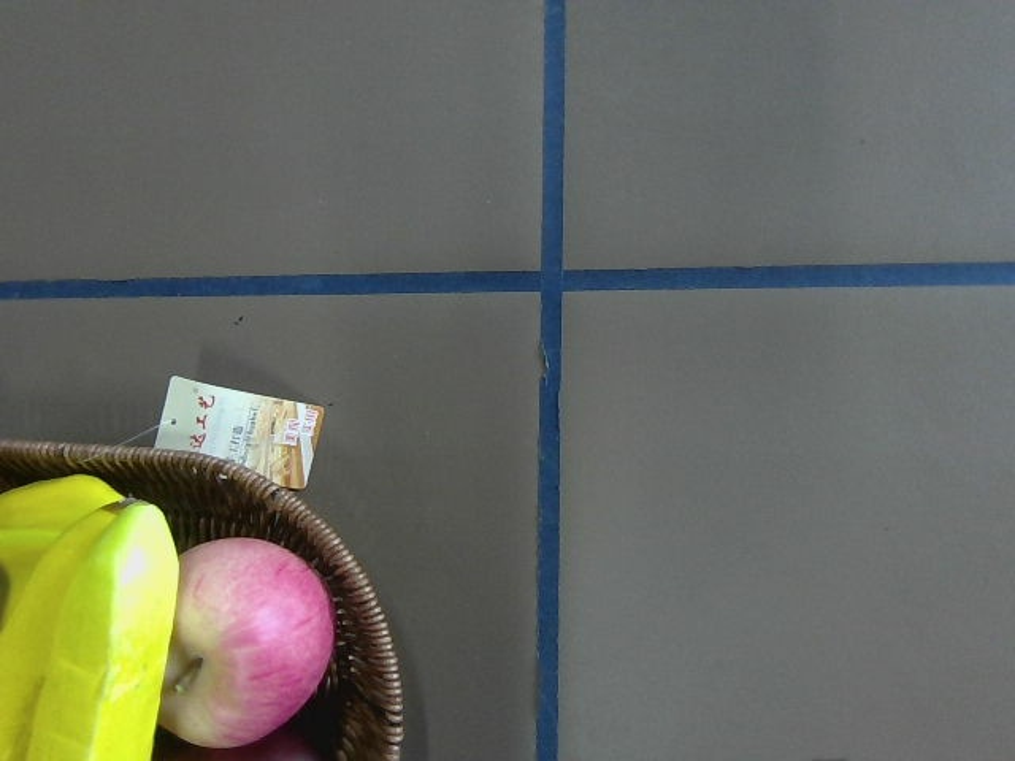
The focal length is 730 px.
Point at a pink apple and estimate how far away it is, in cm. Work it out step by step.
Position in the image: (245, 644)
Endpoints: (173, 636), (332, 657)
Apparent size = √((332 − 173)² + (657 − 636)²) = 160 px
Physical size ≈ 6.4 cm
Distance = focal length × physical size ÷ apparent size = 730 × 6.4 ÷ 160 = 29.2 cm
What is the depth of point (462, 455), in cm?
35.4
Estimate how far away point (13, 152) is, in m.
0.40
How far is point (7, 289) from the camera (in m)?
0.39
